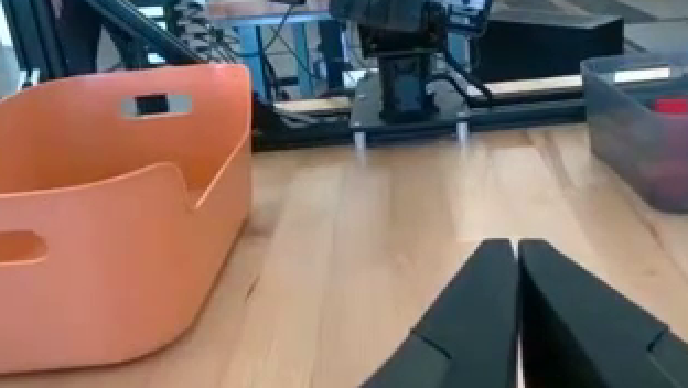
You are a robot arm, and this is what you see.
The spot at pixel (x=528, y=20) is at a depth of 101.4in.
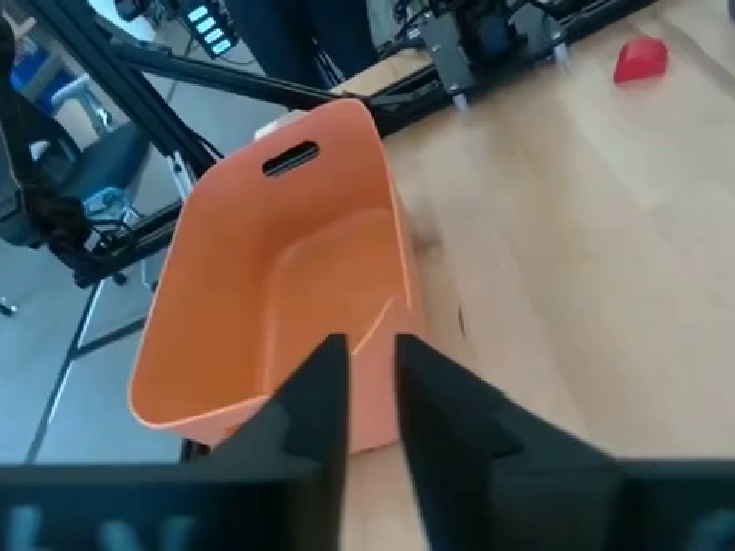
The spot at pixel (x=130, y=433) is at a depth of 62.1in.
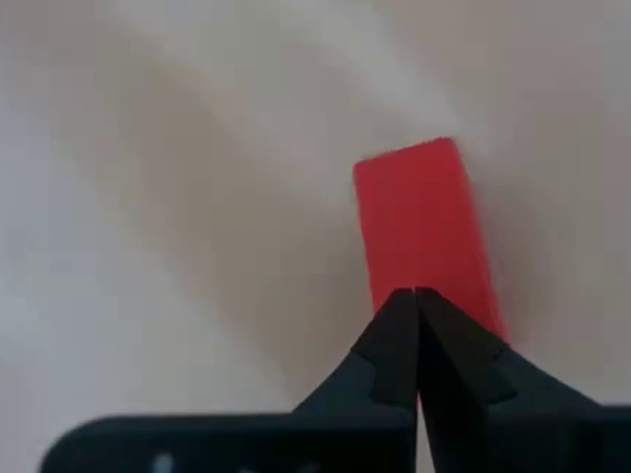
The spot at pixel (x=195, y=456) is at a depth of 1.4in.
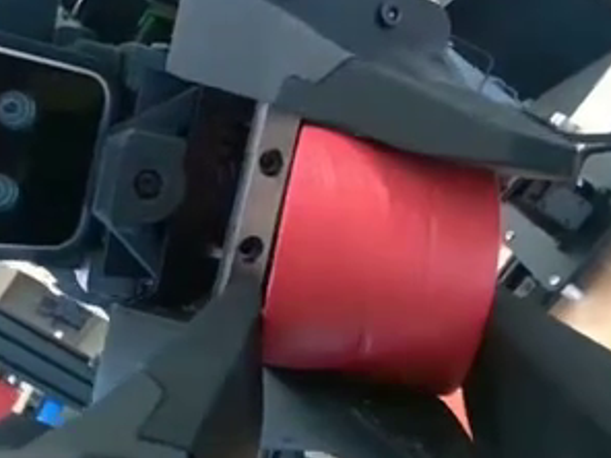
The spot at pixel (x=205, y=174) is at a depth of 5.7in.
